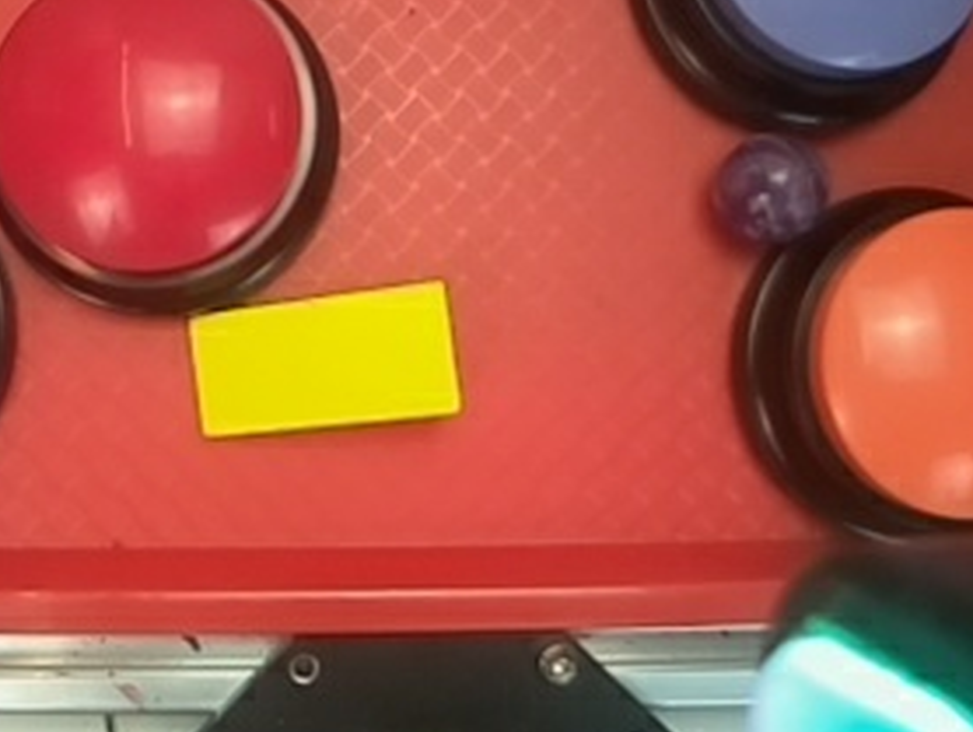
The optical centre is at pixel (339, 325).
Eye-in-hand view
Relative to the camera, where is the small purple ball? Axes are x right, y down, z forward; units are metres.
0.102, -0.031, 0.270
